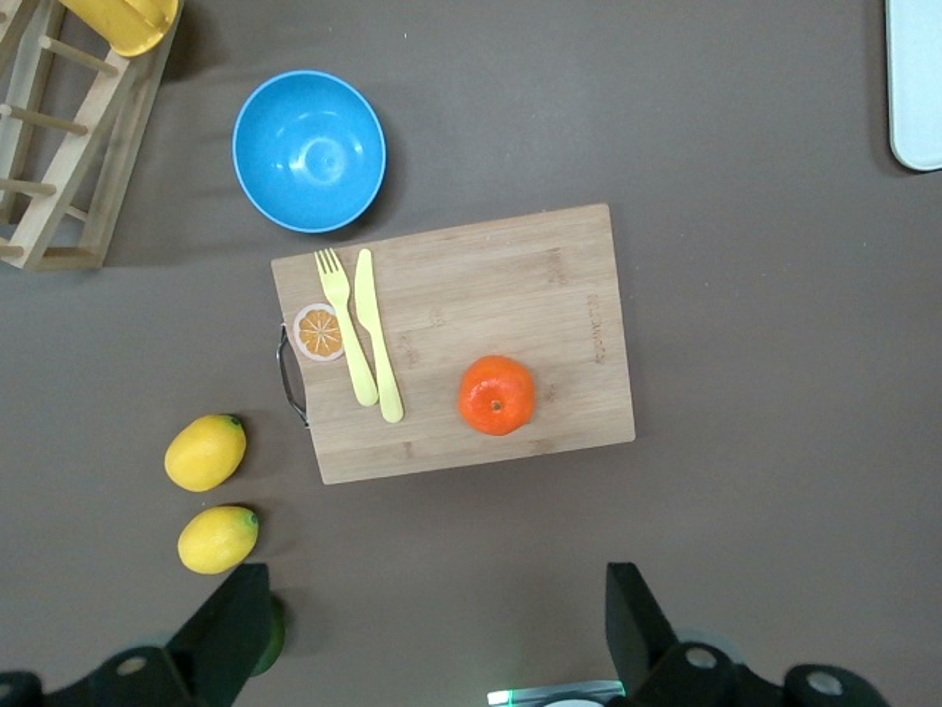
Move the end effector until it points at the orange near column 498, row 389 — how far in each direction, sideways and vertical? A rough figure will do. The sideways and vertical offset from the gripper's axis to the orange near column 498, row 389 is 1 in to the right and 0 in up.
